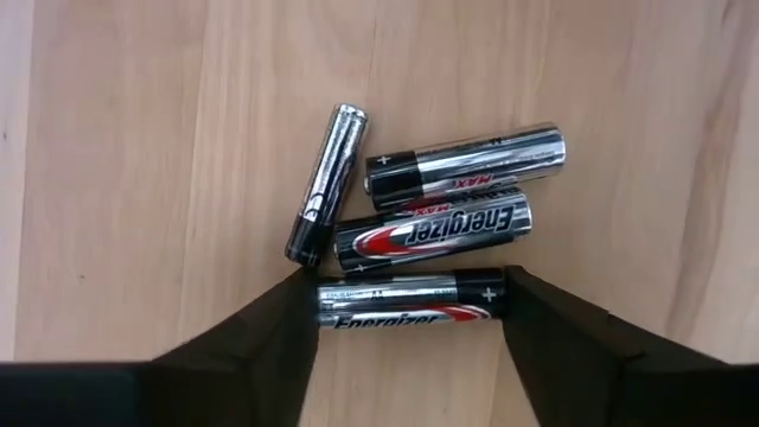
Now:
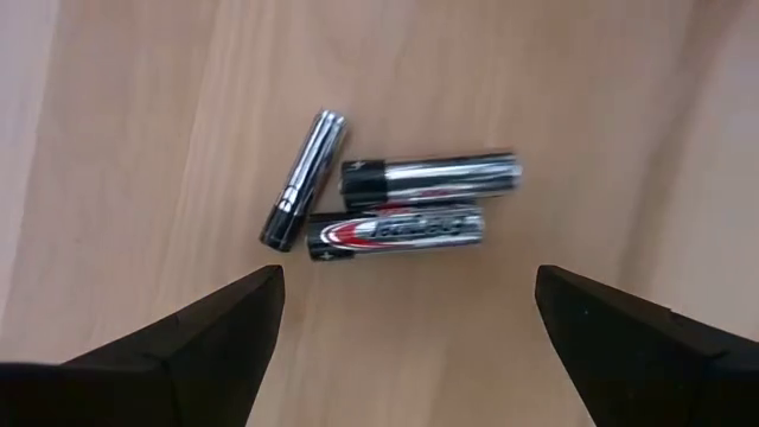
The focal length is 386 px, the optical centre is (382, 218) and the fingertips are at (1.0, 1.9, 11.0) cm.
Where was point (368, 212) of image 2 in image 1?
[401, 214]
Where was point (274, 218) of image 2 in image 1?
[299, 231]
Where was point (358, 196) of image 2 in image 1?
[388, 194]
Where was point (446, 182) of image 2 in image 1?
[484, 167]
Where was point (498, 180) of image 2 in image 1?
[542, 160]
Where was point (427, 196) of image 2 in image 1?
[465, 185]
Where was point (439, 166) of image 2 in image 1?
[474, 151]
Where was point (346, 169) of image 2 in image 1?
[373, 165]
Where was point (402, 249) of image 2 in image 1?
[444, 251]
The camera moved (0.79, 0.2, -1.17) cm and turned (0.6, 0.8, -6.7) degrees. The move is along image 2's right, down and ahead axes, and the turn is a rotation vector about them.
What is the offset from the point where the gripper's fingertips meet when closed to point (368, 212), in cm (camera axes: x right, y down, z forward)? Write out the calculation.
In image 1: (401, 214)
Lens distortion: small
Without the rotation = (401, 214) rotated by (-0.6, -0.8, 6.7) degrees = (396, 220)
Disparity in x = 396 − 368 = 28 px
Pixels from centre = 396 − 382 = 14 px
Depth = (focal length × move right − pixels from centre × move ahead) ÷ disparity = (386 × 0.79 − 14 × (-1.17)) ÷ 28 = (304.94 − (-16.38)) ÷ 28 = 321.32 ÷ 28 = 11.5 cm
Right of the camera = (x − centre x) × depth ÷ focal length = (368 − 382) × 11.5 ÷ 386 = -0.4 cm
Down from the camera = (y − centre y) × depth ÷ focal length = (212 − 218) × 11.5 ÷ 386 = -0.2 cm
Offset = (right, down, depth) − fingertips = (-0.4, -0.2, 11.5) − (1.0, 1.9, 11.0) = (-1.4, -2.1, 0.5) cm
Between the fingers? maybe
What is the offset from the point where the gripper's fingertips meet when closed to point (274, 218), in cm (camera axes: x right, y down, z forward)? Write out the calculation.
In image 1: (299, 231)
Lens distortion: small
Without the rotation = (299, 231) rotated by (-0.6, -0.8, 6.7) degrees = (292, 225)
Disparity in x = 292 − 274 = 18 px
Pixels from centre = 292 − 382 = -90 px
Depth = (focal length × move right − pixels from centre × move ahead) ÷ disparity = (386 × 0.79 − (-90) × (-1.17)) ÷ 18 = (304.94 − 105.3) ÷ 18 = 199.64 ÷ 18 = 11.1 cm
Right of the camera = (x − centre x) × depth ÷ focal length = (274 − 382) × 11.1 ÷ 386 = -3.1 cm
Down from the camera = (y − centre y) × depth ÷ focal length = (218 − 218) × 11.1 ÷ 386 = 0.0 cm
Offset = (right, down, depth) − fingertips = (-3.1, 0.0, 11.1) − (1.0, 1.9, 11.0) = (-4.1, -1.9, 0.1) cm
Between the fingers? maybe
